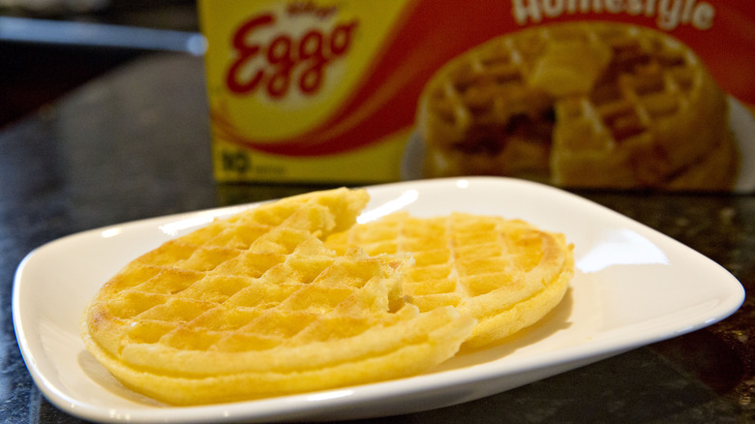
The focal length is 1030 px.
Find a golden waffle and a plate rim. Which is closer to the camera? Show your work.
Golden waffle: at (265, 311), depth ≈ 28.0 cm
Plate rim: at (354, 398), depth ≈ 24.2 cm
Depths: 24.2 < 28.0
Closer: plate rim
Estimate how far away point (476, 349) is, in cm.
29.4
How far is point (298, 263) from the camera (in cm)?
30.5
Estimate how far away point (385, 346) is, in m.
0.257
